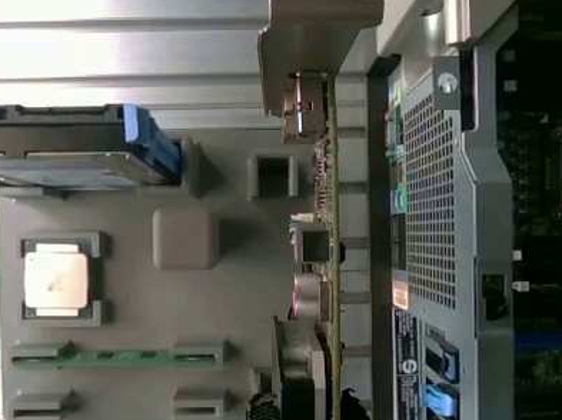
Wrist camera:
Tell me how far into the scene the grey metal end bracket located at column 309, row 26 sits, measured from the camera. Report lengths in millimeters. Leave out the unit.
127
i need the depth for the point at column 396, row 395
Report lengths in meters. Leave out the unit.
0.389
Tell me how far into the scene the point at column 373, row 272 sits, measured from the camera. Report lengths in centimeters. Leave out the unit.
39.4
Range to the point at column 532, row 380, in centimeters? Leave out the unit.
39.1
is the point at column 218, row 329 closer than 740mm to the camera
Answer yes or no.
Yes
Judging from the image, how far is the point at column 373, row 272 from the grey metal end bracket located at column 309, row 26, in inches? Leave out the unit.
11.2
